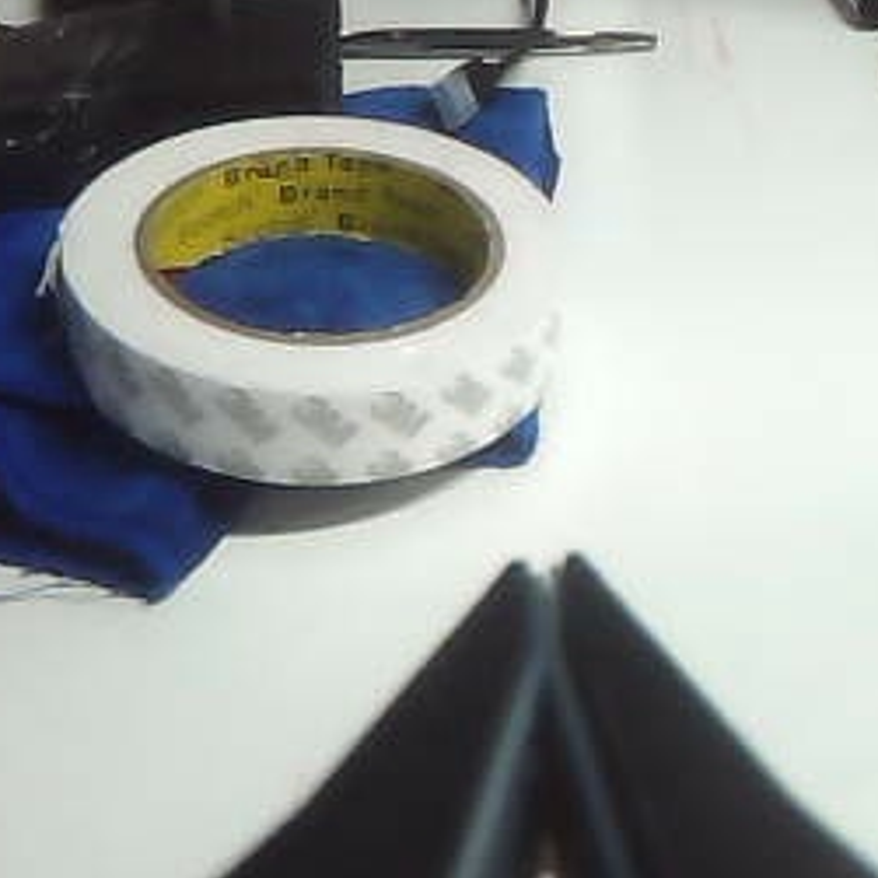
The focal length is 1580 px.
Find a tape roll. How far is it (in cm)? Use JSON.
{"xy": [225, 397], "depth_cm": 32.3}
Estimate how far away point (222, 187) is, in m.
0.394
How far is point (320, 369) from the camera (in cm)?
32.7
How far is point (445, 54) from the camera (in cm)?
55.2
